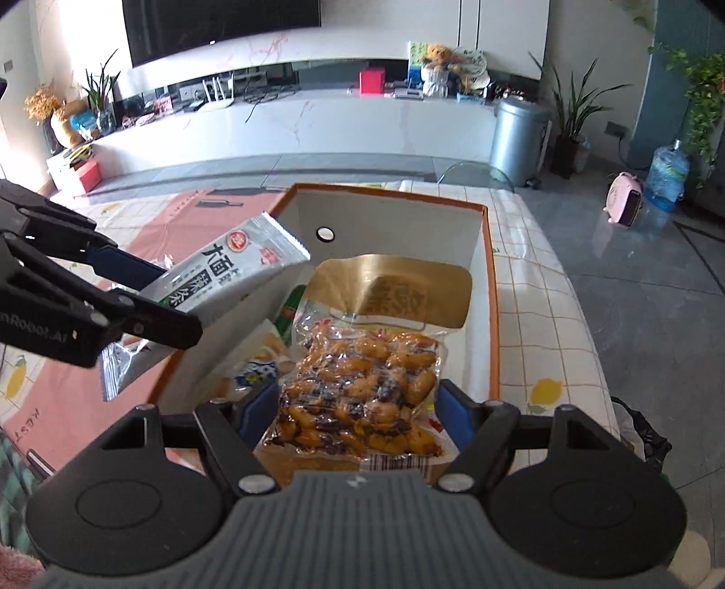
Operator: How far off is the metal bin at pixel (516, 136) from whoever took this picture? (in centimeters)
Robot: approximately 125.8 cm
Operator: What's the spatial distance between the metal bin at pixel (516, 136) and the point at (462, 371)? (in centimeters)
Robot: approximately 138.0 cm
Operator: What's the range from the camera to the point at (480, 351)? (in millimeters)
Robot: approximately 260 mm
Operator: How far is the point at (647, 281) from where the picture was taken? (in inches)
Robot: approximately 38.6 in
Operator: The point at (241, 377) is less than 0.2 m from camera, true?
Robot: no
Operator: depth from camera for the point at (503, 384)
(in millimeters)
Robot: approximately 305 mm
